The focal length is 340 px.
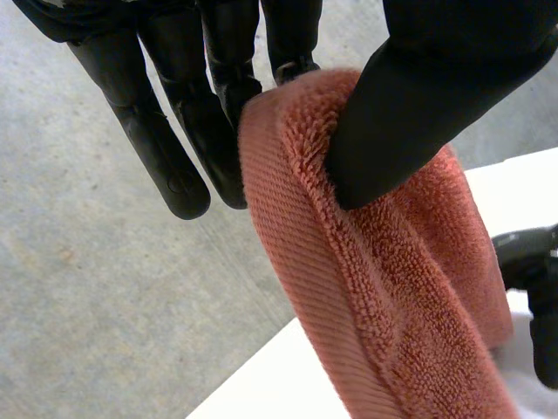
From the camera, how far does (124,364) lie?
682 millimetres

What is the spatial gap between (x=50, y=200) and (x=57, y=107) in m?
0.176

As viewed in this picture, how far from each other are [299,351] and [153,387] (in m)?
0.312

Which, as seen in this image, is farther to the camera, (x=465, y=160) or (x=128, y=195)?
(x=465, y=160)

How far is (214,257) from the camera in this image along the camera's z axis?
75.4 cm

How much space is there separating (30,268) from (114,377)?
265mm

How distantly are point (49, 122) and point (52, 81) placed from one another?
0.078m

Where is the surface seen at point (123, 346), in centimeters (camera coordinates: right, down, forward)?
(-31.4, 27.0, 68.3)

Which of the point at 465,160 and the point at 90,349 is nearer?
the point at 90,349

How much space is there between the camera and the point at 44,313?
0.636 metres

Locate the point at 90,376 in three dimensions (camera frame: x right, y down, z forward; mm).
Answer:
(-369, 319, 659)

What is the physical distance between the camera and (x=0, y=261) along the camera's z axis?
24.07 inches

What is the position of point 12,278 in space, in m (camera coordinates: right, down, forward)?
(-0.487, 0.121, 0.618)

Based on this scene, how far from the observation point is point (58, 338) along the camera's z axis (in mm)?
643

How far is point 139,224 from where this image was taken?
703 mm

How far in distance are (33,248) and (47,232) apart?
3.6 cm

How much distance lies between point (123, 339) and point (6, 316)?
0.204m

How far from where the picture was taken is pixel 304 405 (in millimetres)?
515

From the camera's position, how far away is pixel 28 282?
2.056 feet

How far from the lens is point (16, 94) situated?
2.026 feet
